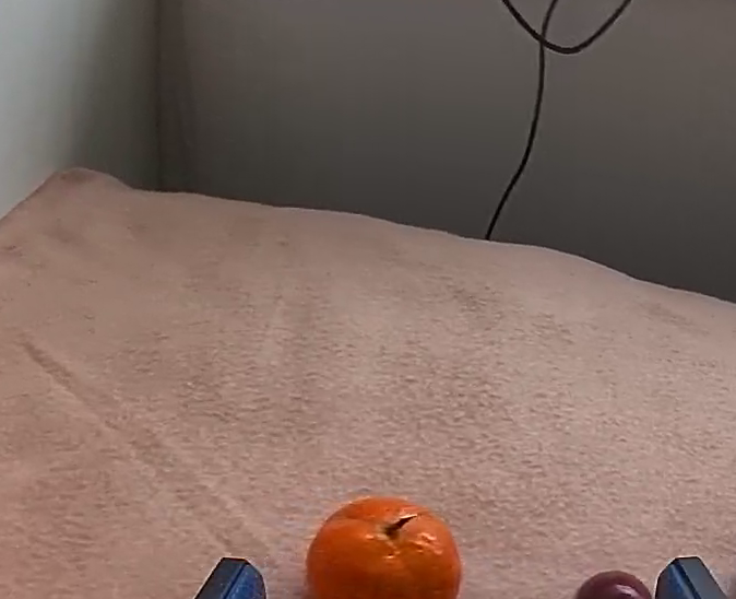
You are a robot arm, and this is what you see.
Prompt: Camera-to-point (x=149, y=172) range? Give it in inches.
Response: ~19 inches.

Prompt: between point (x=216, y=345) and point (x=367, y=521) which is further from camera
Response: Point (x=216, y=345).

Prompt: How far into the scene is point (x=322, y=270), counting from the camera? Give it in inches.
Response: ~12 inches.

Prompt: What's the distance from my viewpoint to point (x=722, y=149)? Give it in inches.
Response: ~16 inches.

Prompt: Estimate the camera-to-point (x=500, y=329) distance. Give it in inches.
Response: ~11 inches.

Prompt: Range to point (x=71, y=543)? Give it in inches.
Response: ~7 inches.

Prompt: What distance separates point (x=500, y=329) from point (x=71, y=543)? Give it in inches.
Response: ~7 inches.

